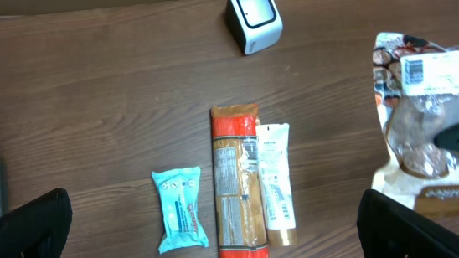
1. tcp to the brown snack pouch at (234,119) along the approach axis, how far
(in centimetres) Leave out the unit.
37.4
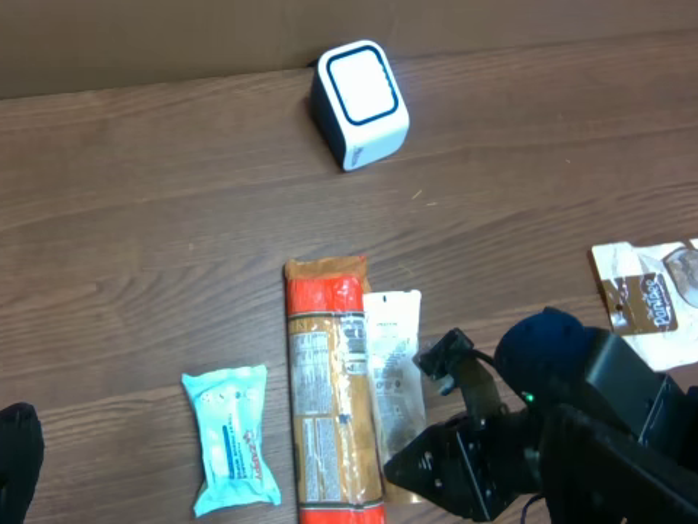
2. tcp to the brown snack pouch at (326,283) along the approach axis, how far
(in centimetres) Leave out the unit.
37.5
